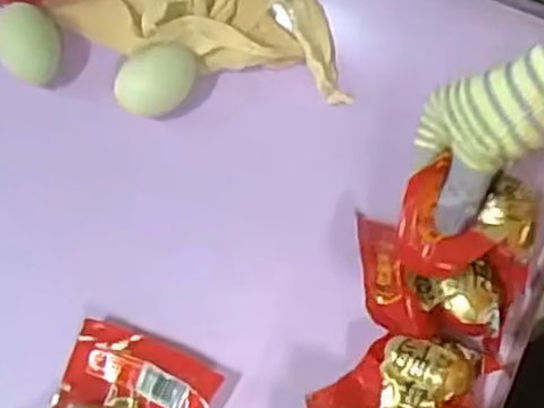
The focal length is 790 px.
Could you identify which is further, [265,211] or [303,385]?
[265,211]

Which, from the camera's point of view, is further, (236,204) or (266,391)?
(236,204)

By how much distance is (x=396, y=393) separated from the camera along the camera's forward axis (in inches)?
18.44

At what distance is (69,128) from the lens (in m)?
0.575

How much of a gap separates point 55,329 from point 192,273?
0.098m

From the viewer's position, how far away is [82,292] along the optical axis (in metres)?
0.533

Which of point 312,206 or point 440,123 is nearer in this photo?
point 440,123

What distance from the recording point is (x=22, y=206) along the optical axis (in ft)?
1.869

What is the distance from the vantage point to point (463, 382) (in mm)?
463

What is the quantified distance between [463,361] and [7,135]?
360mm

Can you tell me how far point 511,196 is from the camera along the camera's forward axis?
48.2 centimetres

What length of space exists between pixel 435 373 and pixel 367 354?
1.75 inches

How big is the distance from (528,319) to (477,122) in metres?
0.148

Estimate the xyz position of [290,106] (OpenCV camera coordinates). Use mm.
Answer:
(13, -69, 562)

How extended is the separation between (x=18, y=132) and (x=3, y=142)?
0.013m

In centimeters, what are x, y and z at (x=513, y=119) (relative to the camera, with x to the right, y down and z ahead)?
(13.6, -4.7, 43.6)

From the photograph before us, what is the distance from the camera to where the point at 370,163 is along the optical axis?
0.546m

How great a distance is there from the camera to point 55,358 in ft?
1.702

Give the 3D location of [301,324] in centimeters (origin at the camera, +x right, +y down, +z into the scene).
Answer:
(2.0, 8.0, 51.6)

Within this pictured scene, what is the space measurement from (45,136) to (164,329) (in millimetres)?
169

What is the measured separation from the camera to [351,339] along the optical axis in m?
0.503
